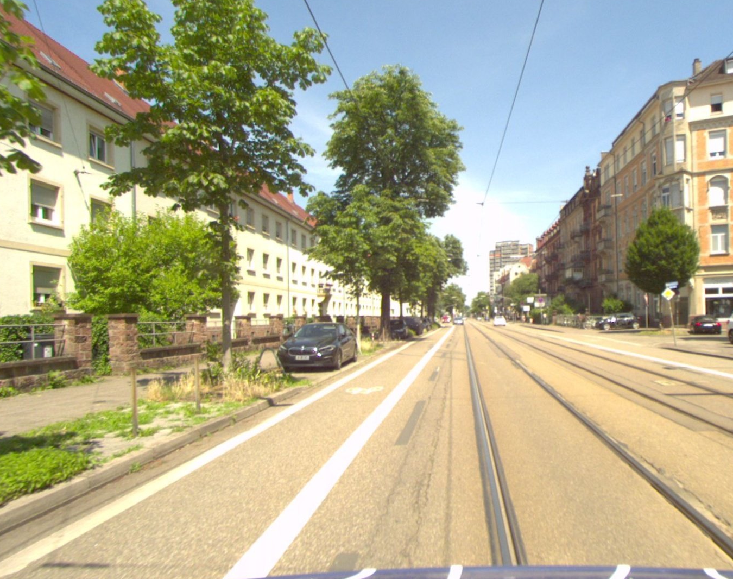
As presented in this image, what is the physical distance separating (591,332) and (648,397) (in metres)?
35.6

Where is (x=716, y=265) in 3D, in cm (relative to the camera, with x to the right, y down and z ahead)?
(2776, -197, 3469)

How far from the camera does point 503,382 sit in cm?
1243

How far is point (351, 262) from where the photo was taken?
23492mm

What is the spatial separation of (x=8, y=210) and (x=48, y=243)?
1756 mm

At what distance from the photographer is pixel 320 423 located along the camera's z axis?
8.29 meters

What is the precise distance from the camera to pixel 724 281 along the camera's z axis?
34321 millimetres

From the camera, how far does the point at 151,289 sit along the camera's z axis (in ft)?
66.0

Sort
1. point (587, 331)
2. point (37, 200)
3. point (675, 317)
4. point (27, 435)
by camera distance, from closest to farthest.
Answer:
point (27, 435), point (37, 200), point (675, 317), point (587, 331)

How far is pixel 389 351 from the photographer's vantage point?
23878 millimetres

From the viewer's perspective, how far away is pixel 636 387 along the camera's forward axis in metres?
10.6

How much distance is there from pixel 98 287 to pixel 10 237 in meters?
2.80

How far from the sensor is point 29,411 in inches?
389

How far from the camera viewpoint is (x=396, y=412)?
8571 millimetres

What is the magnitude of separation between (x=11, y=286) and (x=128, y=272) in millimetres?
3284

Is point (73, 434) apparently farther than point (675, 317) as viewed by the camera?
No

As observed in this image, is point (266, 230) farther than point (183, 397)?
Yes

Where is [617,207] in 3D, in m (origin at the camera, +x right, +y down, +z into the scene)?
(28.22, -9.21, 51.24)

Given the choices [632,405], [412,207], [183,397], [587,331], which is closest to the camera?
[632,405]

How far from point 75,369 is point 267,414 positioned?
18.0ft

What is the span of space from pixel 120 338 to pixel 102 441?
6.93 meters

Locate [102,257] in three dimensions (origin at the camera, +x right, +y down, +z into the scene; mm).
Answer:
(-9081, -1067, 19980)

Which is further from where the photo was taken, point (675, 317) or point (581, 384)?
point (675, 317)
